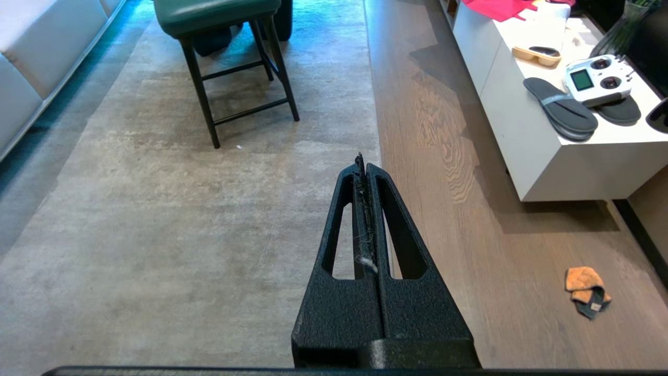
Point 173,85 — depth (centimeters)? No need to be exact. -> 189 cm
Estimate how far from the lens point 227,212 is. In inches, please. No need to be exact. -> 54 in
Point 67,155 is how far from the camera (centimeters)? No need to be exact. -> 159 cm
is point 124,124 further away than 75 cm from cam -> yep
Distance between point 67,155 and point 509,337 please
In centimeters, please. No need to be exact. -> 201 cm
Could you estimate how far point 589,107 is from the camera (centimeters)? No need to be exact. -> 104 cm
